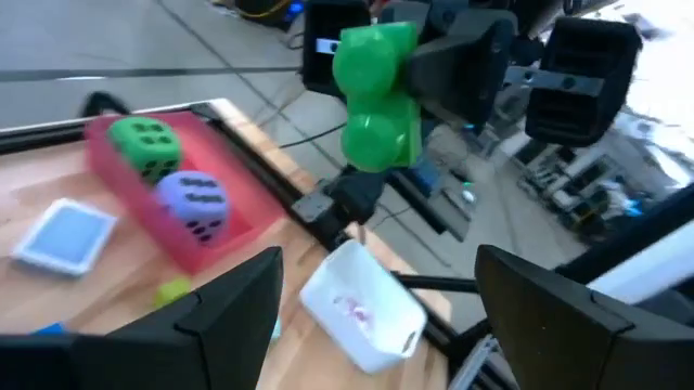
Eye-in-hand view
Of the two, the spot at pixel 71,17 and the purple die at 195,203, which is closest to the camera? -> The purple die at 195,203
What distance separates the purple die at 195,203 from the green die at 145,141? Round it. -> 12 centimetres
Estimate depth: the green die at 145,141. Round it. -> 49 centimetres
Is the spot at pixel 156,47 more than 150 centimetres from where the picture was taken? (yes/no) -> Yes
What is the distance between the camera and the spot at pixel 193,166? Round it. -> 63 centimetres
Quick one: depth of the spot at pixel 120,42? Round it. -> 245 centimetres
